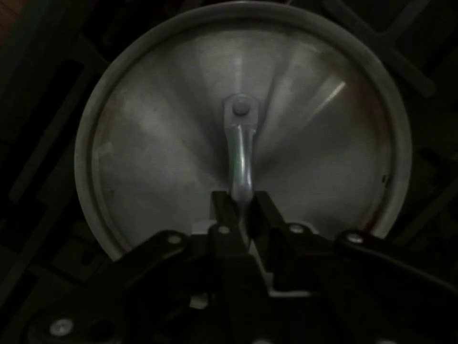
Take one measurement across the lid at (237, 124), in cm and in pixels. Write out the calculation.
True span ≈ 17.1 cm
Edge pixels: (77, 138), (404, 111)
Apparent span = √((404 - 77)² + (138 - 111)²) = 328 px
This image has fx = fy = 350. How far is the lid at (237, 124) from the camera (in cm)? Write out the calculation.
Distance = focal length × true span / apparent span = 350 × 17.1 / 328 = 18.2 cm
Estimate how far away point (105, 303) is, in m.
0.090
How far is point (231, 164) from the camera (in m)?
0.170
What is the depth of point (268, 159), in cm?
17.9
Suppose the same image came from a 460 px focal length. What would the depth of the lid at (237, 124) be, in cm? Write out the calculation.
Distance = focal length × true span / apparent span = 460 × 17.1 / 328 = 24.0 cm
